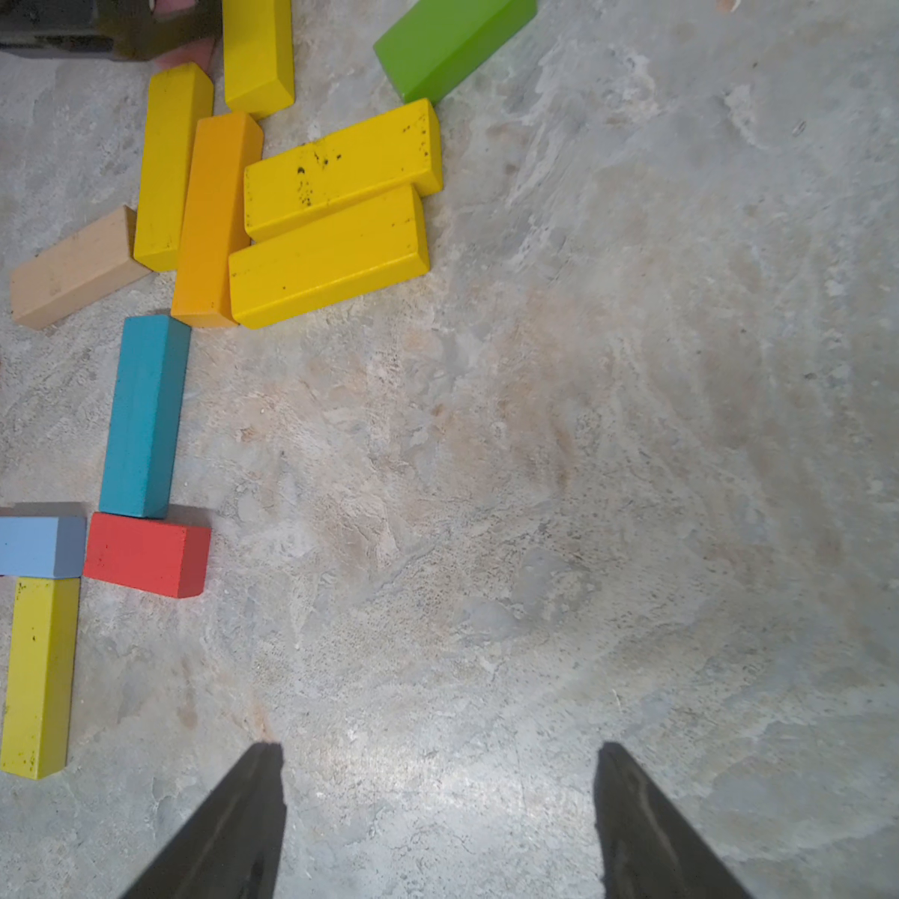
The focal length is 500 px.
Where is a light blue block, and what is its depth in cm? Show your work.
Pixel: (156, 338)
Edges: (112, 411), (178, 420)
Apparent span = √((178 − 112)² + (420 − 411)²) = 67 px
Actual span ≈ 3.3 cm
Depth = focal length × actual span ÷ apparent span = 500 × 3.3 ÷ 67 = 24.6 cm
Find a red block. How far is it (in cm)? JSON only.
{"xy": [151, 557], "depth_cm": 22.8}
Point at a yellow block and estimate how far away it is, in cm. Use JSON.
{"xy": [361, 251], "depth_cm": 20.5}
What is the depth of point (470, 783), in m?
0.184
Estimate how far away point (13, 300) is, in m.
0.283
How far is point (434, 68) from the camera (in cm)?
20.1
